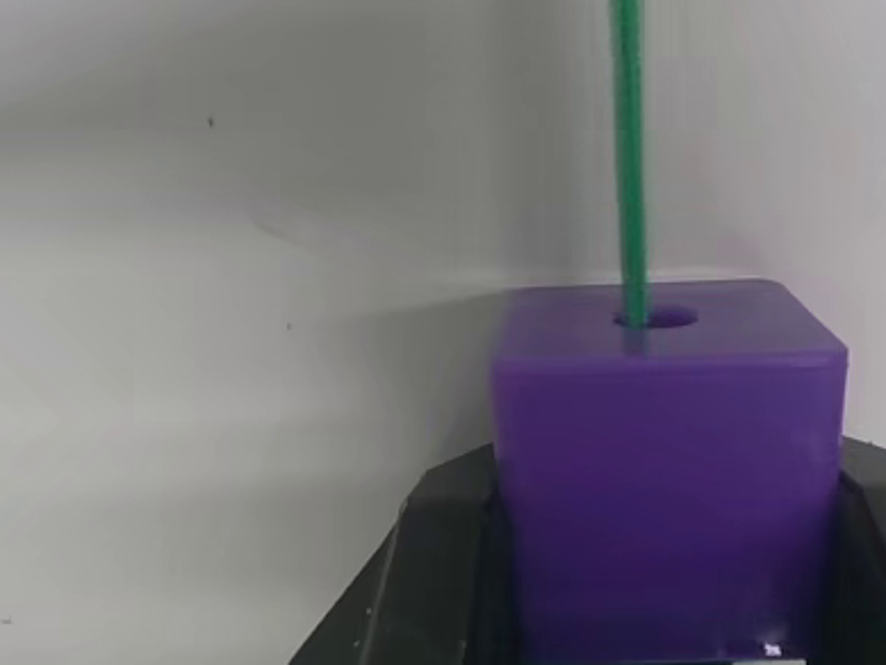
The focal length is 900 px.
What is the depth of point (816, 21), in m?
0.090
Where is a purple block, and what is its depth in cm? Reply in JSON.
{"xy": [670, 454], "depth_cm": 7.5}
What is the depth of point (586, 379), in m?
0.073
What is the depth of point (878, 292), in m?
0.100
